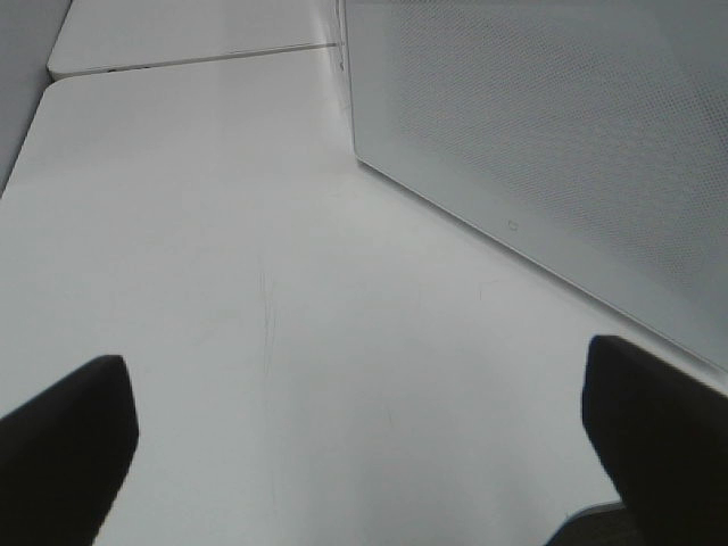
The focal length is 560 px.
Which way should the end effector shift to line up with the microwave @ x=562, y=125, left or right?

right

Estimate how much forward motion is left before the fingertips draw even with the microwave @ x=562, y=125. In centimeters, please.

24.0

